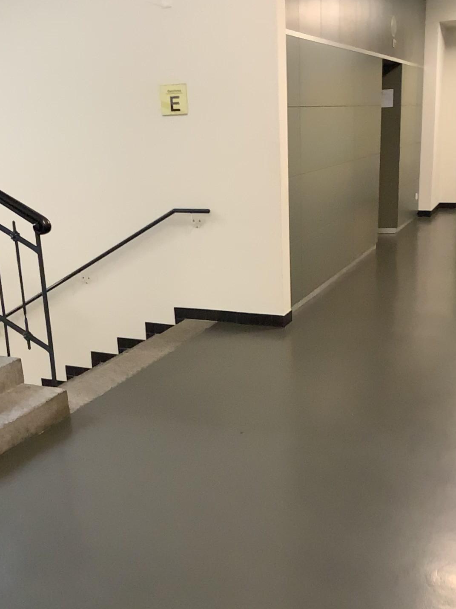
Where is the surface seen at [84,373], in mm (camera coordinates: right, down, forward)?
(-930, 452, 4395)

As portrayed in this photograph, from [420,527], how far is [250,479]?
76 centimetres

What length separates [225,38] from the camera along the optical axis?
16.1 feet

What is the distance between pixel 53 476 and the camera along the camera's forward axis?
3066 mm

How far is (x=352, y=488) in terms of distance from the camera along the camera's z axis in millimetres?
2848

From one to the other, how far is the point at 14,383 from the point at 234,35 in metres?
2.85

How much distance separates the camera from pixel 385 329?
16.3 ft

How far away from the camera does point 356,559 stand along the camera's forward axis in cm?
238

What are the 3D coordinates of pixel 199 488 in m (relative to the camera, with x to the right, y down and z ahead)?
(-0.12, 0.80, 2.90)

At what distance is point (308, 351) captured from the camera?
4.62m

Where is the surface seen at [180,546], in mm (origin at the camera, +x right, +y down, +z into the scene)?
(-177, 902, 2499)

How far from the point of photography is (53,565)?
7.90 ft

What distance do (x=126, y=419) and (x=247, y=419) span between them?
0.66m

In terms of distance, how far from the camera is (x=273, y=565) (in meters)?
2.37

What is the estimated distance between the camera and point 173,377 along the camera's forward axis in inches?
169

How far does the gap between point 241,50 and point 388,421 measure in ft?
9.30
